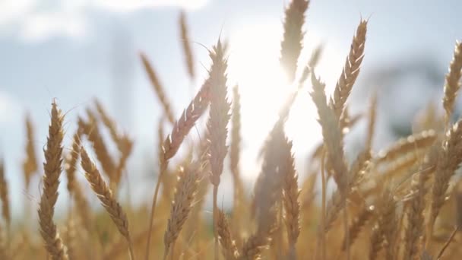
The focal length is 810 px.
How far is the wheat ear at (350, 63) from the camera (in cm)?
54.8
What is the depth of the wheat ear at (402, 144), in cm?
82.5
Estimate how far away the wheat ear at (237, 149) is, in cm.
74.1
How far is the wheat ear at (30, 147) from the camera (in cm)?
84.4
